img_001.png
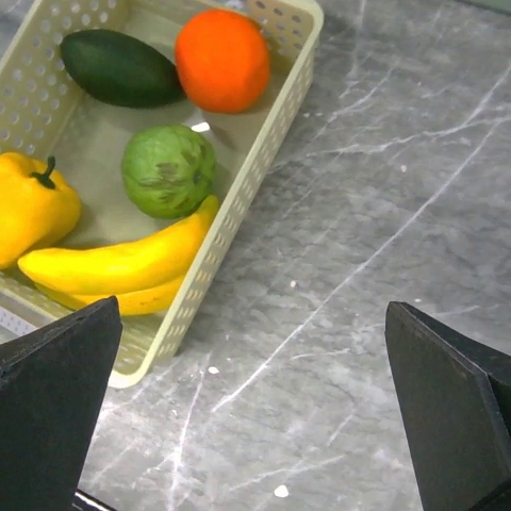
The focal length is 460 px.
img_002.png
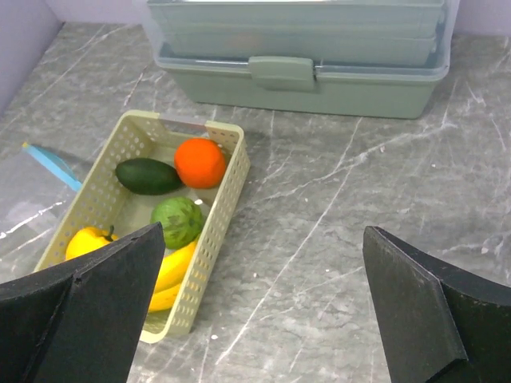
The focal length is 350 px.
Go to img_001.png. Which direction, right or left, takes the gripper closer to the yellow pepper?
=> left
